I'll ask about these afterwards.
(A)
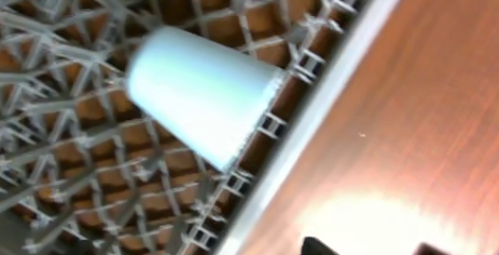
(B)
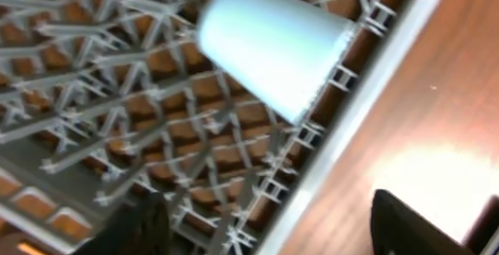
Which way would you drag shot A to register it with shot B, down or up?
Up

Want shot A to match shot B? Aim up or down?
Down

